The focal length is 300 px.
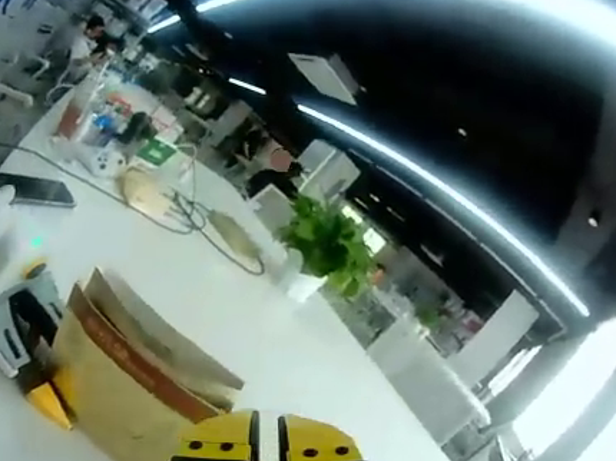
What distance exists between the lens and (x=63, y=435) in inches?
5.85

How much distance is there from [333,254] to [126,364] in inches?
29.31

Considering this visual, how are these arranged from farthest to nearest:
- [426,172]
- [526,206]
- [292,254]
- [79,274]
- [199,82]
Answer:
[199,82] → [426,172] → [526,206] → [292,254] → [79,274]

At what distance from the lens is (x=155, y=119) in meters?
1.223

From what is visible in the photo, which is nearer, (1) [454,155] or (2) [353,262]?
(2) [353,262]

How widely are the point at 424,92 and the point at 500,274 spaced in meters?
3.404

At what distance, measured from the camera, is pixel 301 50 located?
386.1 cm

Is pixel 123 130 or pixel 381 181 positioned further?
pixel 381 181

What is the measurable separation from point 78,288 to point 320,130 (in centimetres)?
600.6

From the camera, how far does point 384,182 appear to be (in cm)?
571.3

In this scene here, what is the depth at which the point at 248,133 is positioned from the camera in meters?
5.594

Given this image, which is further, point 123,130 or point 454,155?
point 454,155

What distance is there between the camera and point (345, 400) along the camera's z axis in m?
0.626

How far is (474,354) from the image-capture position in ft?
13.384

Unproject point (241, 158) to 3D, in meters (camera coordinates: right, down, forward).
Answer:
(-1.230, -1.390, 5.578)

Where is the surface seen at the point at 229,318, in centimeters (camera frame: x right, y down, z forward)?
(-15.2, 17.1, 56.5)

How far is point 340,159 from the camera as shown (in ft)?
18.824

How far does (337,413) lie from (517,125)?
112.32 inches

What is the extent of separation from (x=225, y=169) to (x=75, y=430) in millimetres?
5688

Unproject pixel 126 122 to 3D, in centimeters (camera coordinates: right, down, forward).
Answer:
(-68.4, -44.6, 98.3)

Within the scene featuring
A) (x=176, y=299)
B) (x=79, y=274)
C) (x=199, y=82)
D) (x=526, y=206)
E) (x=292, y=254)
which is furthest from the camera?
(x=199, y=82)

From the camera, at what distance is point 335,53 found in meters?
3.477

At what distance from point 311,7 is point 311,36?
0.589 meters
